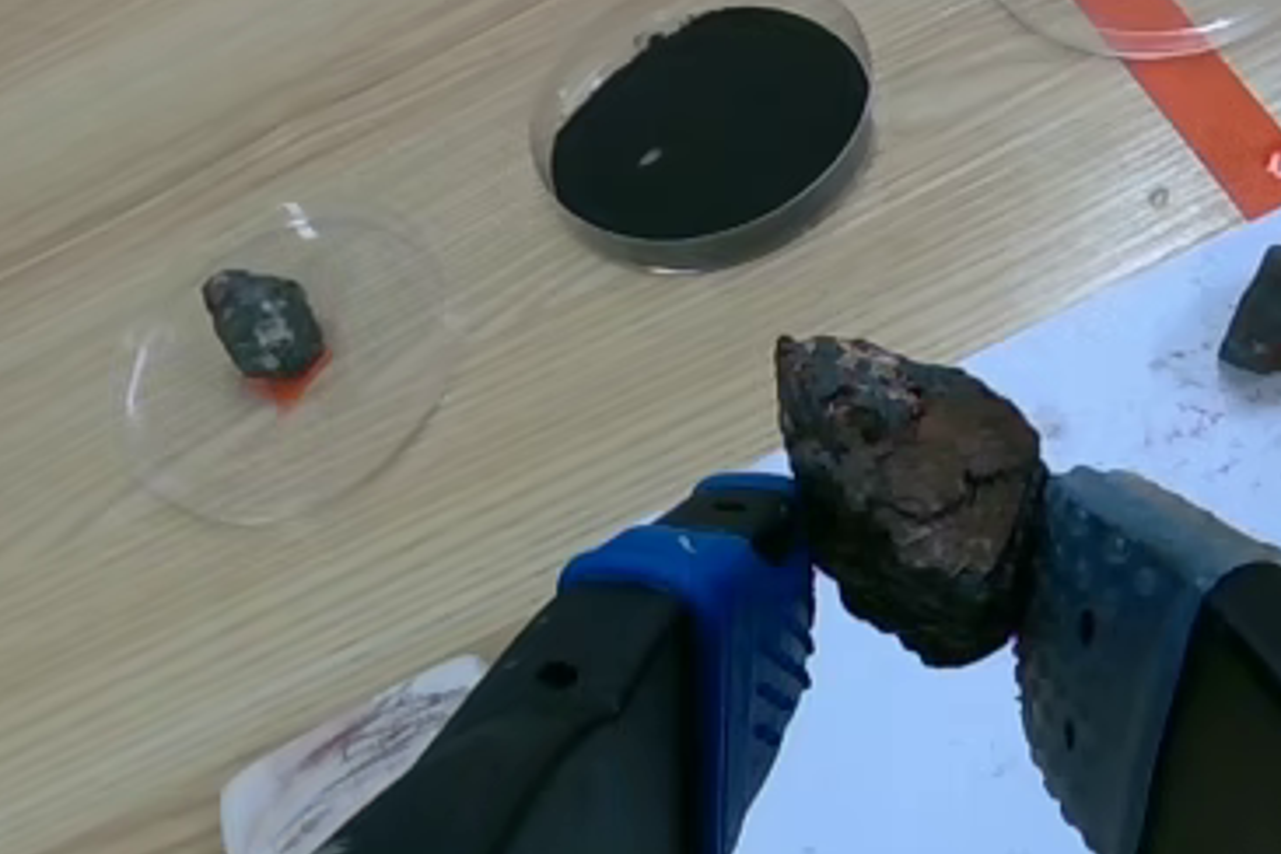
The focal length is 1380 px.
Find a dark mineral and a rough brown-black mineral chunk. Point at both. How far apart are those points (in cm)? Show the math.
Dark mineral: pixel (1275, 313), depth ≈ 28.1 cm
Rough brown-black mineral chunk: pixel (908, 484), depth ≈ 13.3 cm
Offset in the image plane ≈ 9.7 cm
Depth offset = 28.1 - 13.3 = 14.8 cm
Distance = sqrt(offset in the image plane^2 + depth offset^2) = sqrt(9.7^2 + 14.8^2) = 17.7 cm
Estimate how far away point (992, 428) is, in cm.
13.6
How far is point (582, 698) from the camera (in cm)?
10.1
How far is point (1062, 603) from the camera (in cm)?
13.1
